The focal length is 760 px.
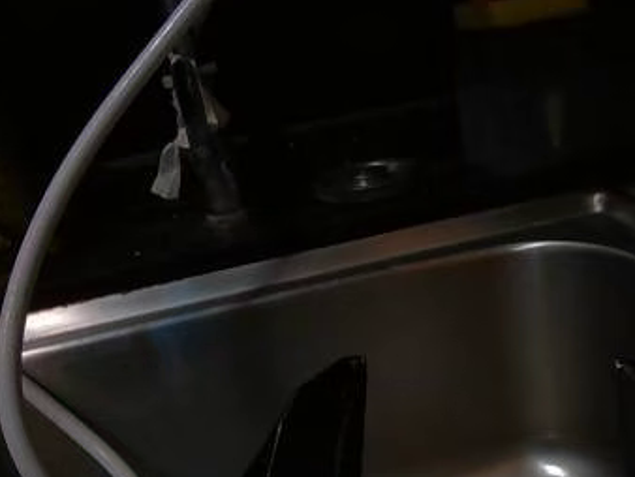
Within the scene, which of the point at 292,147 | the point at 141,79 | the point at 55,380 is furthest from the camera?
the point at 292,147

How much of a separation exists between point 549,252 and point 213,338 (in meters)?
0.225

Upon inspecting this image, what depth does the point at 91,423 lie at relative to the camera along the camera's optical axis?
0.500m

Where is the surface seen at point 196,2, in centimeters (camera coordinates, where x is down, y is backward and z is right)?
(-11.9, -39.9, -6.0)

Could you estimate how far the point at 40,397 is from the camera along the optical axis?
1.596 feet

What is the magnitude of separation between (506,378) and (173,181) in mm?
263

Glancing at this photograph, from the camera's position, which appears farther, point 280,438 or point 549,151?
point 549,151

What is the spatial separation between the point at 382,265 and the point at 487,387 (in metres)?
0.115

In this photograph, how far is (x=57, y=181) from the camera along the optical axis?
39.4cm

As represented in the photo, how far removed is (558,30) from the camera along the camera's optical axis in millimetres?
500

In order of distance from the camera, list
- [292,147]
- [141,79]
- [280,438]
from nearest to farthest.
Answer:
[280,438], [141,79], [292,147]

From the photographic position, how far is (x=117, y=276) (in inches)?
20.19

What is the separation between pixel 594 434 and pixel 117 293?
329 mm

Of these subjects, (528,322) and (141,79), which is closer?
(141,79)

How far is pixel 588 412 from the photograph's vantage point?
19.34 inches

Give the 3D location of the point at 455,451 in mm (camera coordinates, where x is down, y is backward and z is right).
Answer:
(150, -523, 97)

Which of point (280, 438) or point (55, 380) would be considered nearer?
point (280, 438)

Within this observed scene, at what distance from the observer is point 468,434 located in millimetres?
520

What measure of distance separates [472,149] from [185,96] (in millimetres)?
207

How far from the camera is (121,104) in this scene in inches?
15.80

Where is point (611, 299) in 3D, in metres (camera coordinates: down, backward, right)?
(0.038, -0.458, 0.185)

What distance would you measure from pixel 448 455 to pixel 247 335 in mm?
166

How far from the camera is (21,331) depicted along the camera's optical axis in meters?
0.378
